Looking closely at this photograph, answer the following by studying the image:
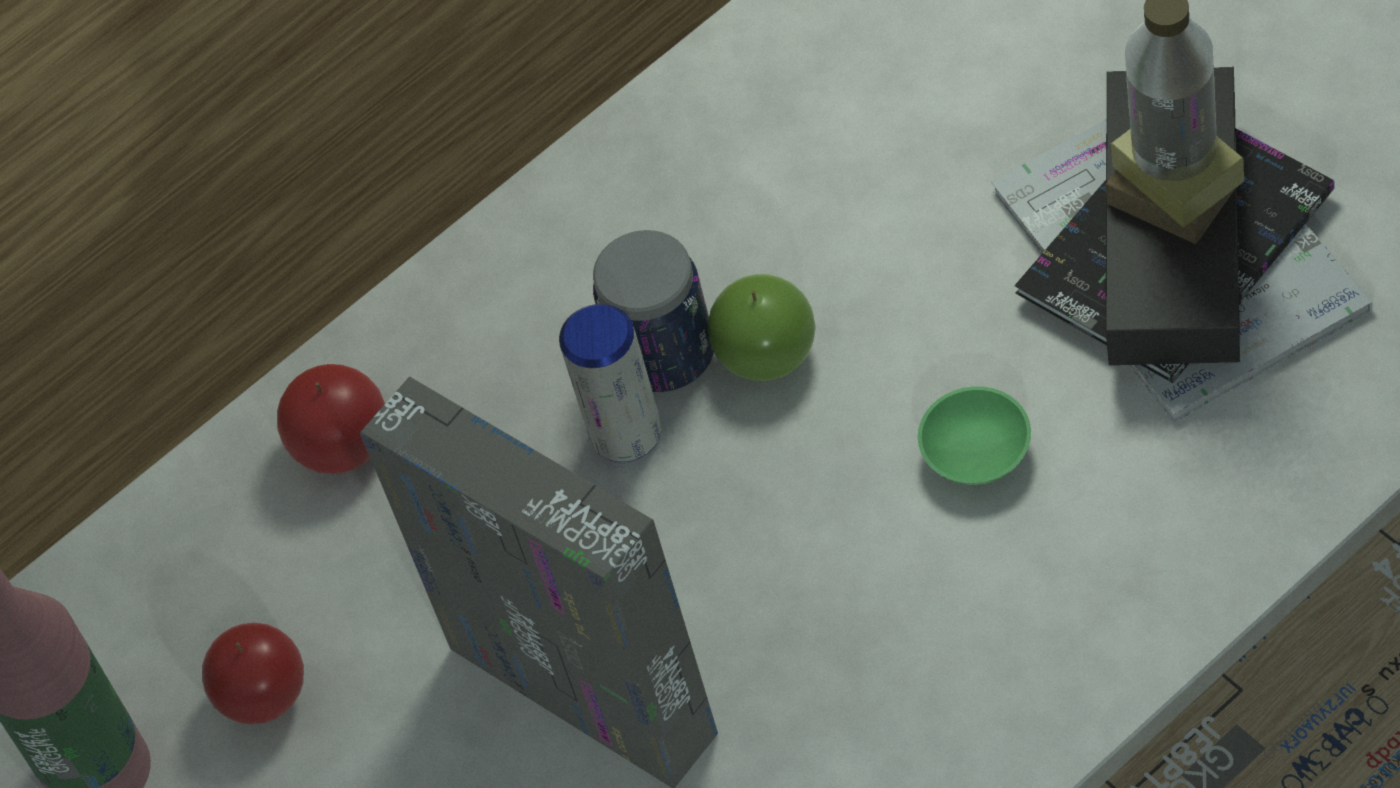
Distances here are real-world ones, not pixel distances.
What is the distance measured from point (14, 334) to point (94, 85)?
0.244 metres

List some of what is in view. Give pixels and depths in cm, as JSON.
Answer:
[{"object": "box", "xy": [544, 580], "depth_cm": 231.3}, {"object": "can", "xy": [610, 382], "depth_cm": 253.6}]

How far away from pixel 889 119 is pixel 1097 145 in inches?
6.42

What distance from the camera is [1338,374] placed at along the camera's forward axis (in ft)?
8.469

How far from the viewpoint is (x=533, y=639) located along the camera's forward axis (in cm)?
242.2

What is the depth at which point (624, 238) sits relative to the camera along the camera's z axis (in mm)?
2600

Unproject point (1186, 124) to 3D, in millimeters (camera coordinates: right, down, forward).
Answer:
(332, -184, 2488)

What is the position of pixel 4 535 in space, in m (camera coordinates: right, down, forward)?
(-0.605, 0.123, 3.170)

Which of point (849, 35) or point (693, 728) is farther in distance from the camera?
point (849, 35)

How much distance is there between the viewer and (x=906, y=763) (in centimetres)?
246.5

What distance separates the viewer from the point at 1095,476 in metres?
2.565

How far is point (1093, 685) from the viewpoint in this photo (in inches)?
97.51

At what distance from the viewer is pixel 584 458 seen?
263.4cm

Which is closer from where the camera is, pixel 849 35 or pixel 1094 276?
pixel 1094 276

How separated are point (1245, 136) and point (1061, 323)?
0.655 feet

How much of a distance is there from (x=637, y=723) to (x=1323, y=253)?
0.621 meters

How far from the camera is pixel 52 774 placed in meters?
2.477
